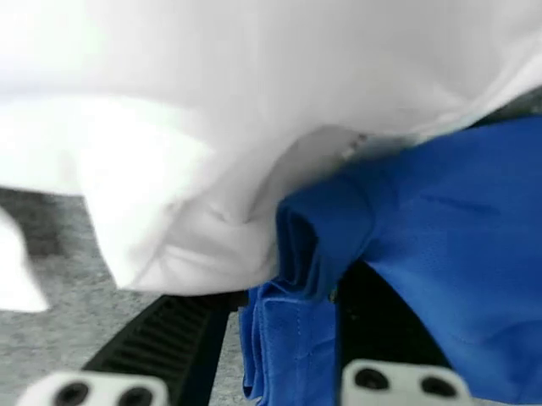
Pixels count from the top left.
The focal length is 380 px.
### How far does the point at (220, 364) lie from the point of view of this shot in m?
0.17

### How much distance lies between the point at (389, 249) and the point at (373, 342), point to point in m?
0.03

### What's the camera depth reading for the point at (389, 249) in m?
0.11

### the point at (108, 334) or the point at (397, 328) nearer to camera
point at (397, 328)

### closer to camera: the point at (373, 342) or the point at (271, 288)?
point at (373, 342)

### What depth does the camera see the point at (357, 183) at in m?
0.10

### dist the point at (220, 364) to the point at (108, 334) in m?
0.05

